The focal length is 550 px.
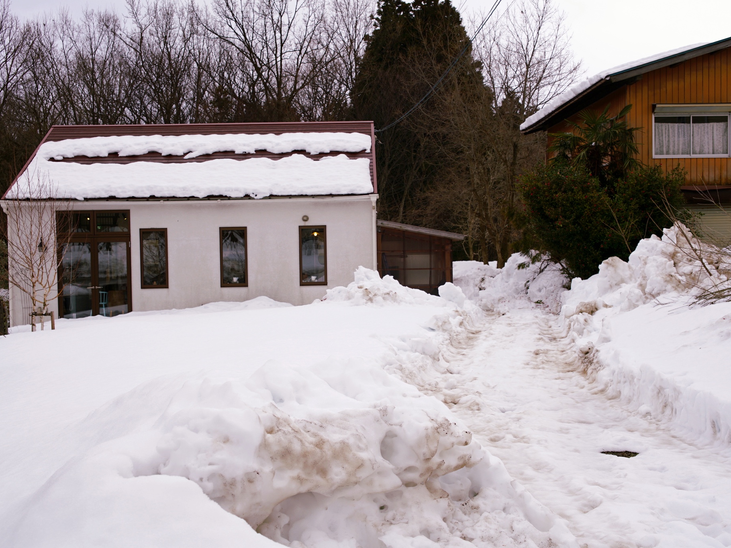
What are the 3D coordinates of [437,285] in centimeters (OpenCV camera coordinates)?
(234, 38, 1774)

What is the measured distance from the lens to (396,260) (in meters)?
17.6

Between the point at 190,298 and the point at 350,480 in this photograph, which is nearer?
the point at 350,480

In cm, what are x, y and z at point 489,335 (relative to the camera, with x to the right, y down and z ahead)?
(245, 120, 1077)

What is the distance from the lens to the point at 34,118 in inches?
1161

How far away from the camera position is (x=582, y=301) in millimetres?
10483

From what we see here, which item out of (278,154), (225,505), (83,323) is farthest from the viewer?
(278,154)

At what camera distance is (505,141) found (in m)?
22.8

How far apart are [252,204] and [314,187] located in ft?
5.93

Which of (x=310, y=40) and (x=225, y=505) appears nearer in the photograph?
(x=225, y=505)

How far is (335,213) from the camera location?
1531 centimetres

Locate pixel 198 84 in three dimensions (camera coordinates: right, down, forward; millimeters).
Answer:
(-9641, -10993, 31927)

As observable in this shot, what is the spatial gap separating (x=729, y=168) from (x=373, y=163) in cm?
1021

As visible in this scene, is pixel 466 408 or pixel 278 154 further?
pixel 278 154

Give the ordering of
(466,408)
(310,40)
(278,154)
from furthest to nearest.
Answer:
(310,40)
(278,154)
(466,408)

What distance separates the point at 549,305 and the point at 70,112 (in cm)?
2811

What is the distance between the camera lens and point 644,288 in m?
9.01

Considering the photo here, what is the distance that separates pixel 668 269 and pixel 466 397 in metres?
4.93

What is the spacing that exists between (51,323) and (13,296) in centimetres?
334

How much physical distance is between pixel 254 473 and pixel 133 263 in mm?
13833

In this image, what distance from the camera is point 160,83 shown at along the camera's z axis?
104 feet

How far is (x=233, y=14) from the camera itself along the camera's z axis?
104 ft

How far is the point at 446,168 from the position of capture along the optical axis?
98.6ft
